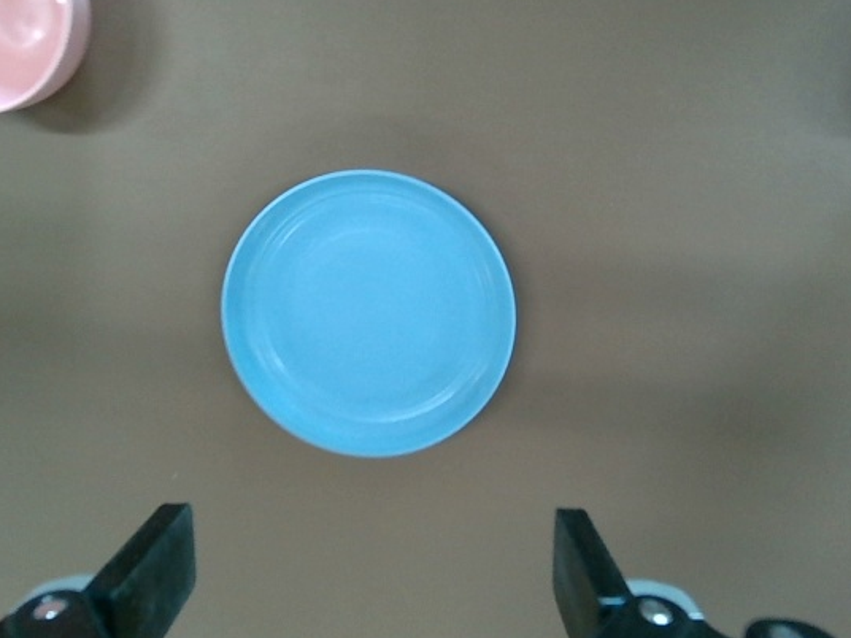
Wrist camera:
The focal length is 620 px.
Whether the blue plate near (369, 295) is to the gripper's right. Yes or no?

No

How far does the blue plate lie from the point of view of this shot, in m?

0.432

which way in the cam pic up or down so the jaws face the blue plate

up

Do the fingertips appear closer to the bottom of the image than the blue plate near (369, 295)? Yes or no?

Yes

